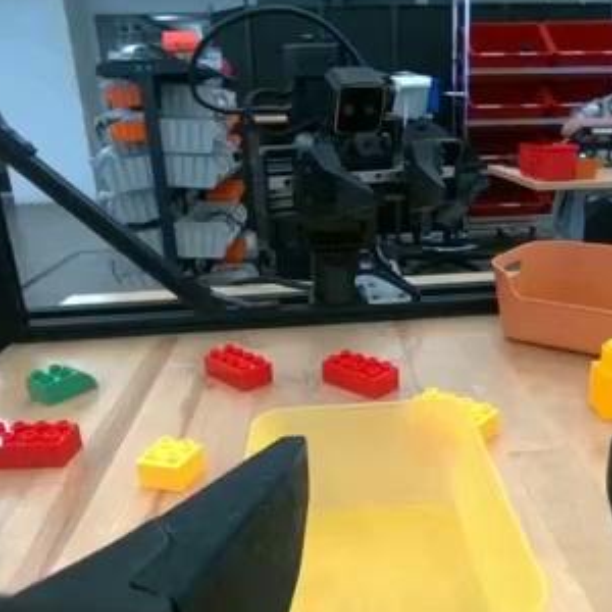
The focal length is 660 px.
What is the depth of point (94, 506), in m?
0.41
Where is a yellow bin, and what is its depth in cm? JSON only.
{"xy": [427, 557], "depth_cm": 35.7}
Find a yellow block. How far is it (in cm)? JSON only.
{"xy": [170, 466], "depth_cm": 41.9}
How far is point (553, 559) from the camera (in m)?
0.35
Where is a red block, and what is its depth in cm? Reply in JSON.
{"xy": [25, 445], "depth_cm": 45.0}
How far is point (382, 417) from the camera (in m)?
0.39
